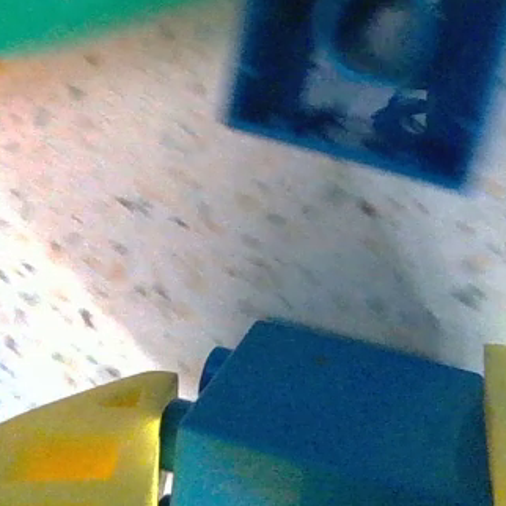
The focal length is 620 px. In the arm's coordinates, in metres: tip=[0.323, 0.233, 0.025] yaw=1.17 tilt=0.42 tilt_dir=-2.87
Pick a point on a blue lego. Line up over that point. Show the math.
Blue lego: pixel (341, 407)
Where the gripper would land: (321, 398)
Error right in the picture ≈ 0.005 m
Error up in the picture ≈ 0.003 m
Picture right, in the arm's axes = (cos(yaw), sin(yaw)) = (cos(1.17), sin(1.17)) = (0.390, 0.921)
Picture up, in the arm's axes = (-sin(yaw), cos(yaw)) = (-0.921, 0.390)
Move = error right * picture right + error up * picture up = 0.005 * (0.390, 0.921) + 0.003 * (-0.921, 0.390) = (-0.001, 0.006) m
New position = tip + move = (0.323, 0.233) + (-0.001, 0.006) = (0.322, 0.239) m
Length of the move = sqrt((-0.001)^2 + 0.006^2) = 0.006 m
Lined up already (within 0.02 m)? 0.006 < 0.02, so yes
